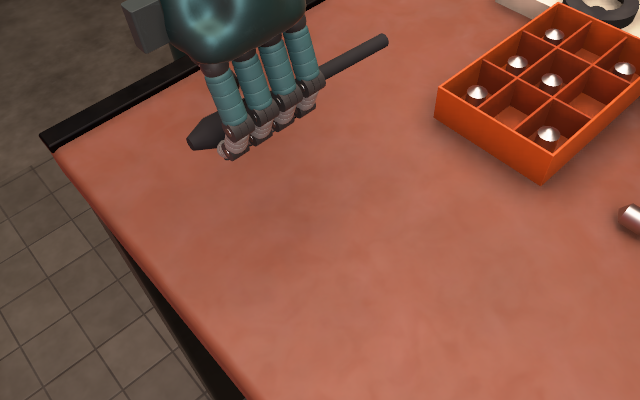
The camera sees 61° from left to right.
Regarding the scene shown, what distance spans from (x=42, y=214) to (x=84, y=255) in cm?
22.6

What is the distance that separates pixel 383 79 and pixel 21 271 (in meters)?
1.30

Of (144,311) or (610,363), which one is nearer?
(610,363)

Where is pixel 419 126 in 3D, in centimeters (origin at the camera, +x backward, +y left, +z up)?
(-60.4, -11.0, 8.1)

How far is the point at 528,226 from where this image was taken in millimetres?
515

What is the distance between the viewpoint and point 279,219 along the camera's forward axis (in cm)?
53.5

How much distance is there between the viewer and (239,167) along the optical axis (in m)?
0.58

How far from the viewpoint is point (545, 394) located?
0.42 metres

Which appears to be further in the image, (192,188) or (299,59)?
(192,188)

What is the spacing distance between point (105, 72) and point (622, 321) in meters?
2.00

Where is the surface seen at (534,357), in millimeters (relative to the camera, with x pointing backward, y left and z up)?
(-438, -172, -126)

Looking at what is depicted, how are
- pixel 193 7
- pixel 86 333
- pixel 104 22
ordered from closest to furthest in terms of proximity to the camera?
1. pixel 193 7
2. pixel 86 333
3. pixel 104 22

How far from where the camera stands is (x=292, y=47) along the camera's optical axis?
39.6 centimetres

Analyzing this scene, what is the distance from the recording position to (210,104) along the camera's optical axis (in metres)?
0.64

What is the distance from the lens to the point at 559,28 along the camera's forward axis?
675 millimetres

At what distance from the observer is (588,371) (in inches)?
16.88

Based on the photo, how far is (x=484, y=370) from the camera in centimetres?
43.3

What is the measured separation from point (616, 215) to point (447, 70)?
0.26 metres

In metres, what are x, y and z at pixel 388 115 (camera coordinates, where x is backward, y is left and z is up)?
(-0.617, -0.078, 0.096)

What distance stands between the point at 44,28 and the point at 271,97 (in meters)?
2.24

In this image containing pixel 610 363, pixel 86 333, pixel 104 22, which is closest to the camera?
pixel 610 363

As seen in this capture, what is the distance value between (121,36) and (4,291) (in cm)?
115.0

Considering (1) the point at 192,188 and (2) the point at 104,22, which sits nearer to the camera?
(1) the point at 192,188
